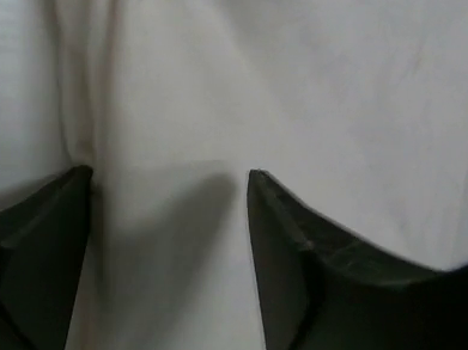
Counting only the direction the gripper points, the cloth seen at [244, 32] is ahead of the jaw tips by 0.051 m.
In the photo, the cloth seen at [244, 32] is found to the right of the gripper.
